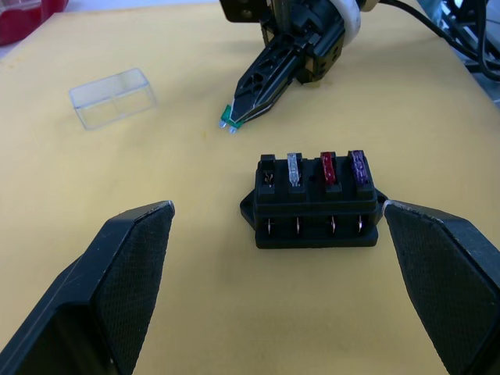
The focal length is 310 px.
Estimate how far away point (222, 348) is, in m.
0.134
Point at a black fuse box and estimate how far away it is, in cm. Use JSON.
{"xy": [318, 212], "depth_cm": 15.0}
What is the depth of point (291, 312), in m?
0.144
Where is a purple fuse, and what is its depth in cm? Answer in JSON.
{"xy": [360, 172], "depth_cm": 15.1}
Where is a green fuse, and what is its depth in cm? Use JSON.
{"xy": [226, 120], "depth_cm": 23.2}
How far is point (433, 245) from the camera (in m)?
0.076
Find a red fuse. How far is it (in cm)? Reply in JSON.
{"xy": [330, 177], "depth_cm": 15.0}
